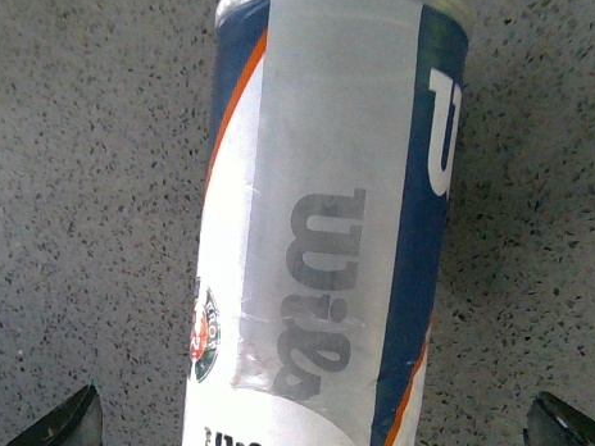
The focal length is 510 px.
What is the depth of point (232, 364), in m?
0.127
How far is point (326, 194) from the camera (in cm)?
11.7
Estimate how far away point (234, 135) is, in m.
0.126
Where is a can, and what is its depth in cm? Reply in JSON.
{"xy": [318, 296], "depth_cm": 11.9}
